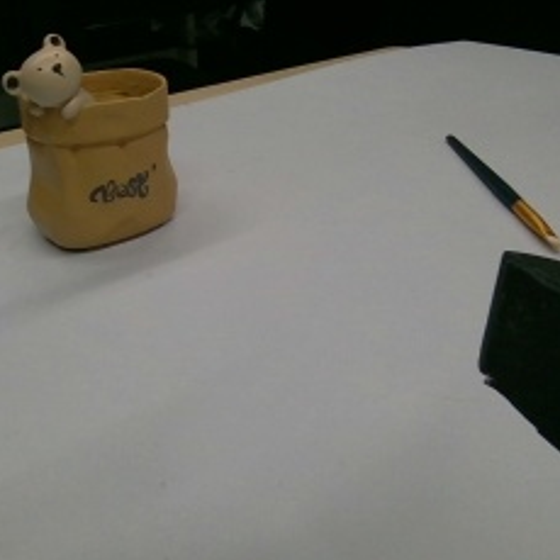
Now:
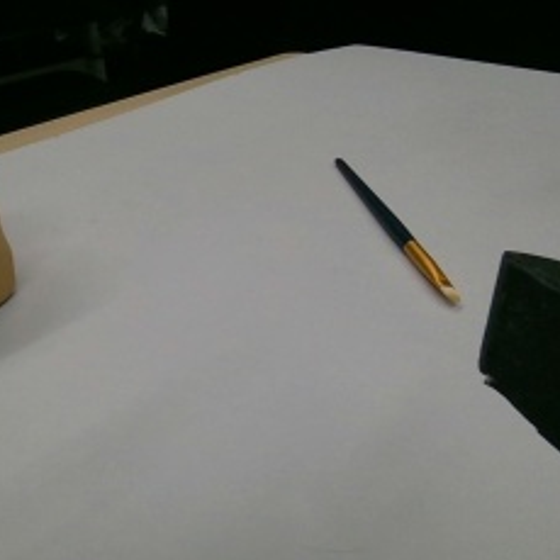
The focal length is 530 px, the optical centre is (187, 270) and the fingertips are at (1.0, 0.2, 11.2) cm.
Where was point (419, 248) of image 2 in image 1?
[526, 206]
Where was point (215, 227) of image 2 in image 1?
[338, 183]
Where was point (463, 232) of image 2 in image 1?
out of view
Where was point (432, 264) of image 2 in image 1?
[538, 218]
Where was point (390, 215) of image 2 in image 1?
[501, 182]
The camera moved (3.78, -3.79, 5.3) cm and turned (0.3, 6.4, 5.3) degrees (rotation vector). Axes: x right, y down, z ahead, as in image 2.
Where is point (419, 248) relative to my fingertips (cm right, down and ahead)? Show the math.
In image 1: (526, 206)
Lens distortion: small
Corrected for the turn = (526, 206) rotated by (-0.3, -6.4, -5.3) degrees = (441, 186)
Disparity in y = 186 - 248 = -62 px
Pixels from centre = 186 - 270 = -84 px
Depth = (focal length * move down - pixels from centre * move ahead) / disparity = (530 * (-3.79) - (-84) * 5.3) / (-62) = (-2008.7 - (-445.2)) / (-62) = -1563.5 / (-62) = 25.2 cm
Right of the camera = (x - centre x) * depth / focal length = (419 - 187) * 25.2 / 530 = 11.0 cm
Down from the camera = (y - centre y) * depth / focal length = (248 - 270) * 25.2 / 530 = -1.0 cm
Offset = (right, down, depth) - fingertips = (11.0, -1.0, 25.2) - (1.0, 0.2, 11.2) = (10.0, -1.2, 14.0) cm
Would closing now pinch that exact spot? no
